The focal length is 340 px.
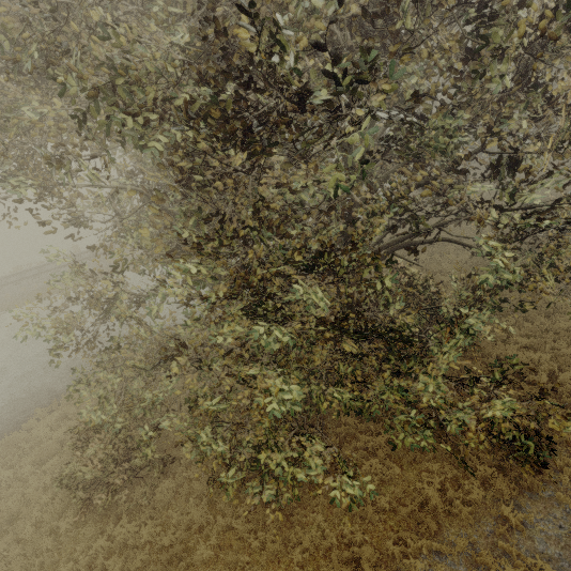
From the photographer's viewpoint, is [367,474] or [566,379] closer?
[367,474]

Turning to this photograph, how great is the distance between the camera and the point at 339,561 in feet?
27.2

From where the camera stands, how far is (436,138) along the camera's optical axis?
6.18m

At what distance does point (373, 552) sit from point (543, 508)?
4.61 m

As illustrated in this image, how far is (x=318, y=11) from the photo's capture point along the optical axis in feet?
14.7

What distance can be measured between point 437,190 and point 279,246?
4254 mm

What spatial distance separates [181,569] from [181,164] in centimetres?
1025

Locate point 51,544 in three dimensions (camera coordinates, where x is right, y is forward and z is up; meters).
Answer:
(-7.14, 10.04, -7.93)

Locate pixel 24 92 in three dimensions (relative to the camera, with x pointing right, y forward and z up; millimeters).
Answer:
(-4749, 6262, 3485)

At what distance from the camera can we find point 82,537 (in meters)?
9.71

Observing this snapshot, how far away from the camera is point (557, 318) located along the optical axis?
14.2 m

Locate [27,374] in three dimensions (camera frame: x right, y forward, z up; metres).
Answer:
(-13.70, 17.75, -4.77)

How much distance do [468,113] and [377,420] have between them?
9640 mm

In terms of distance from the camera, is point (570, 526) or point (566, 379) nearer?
point (570, 526)

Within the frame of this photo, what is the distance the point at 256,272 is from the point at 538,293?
15189mm

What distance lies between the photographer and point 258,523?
9806 mm

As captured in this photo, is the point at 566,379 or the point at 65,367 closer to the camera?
the point at 566,379

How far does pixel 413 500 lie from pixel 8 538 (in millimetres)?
12412

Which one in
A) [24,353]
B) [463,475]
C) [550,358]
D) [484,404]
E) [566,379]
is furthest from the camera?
[24,353]

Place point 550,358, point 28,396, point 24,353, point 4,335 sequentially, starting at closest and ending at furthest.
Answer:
point 550,358 → point 28,396 → point 24,353 → point 4,335

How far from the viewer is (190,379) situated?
7.02 meters

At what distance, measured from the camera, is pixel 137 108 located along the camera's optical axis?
4.33 m

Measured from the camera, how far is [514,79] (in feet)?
20.4
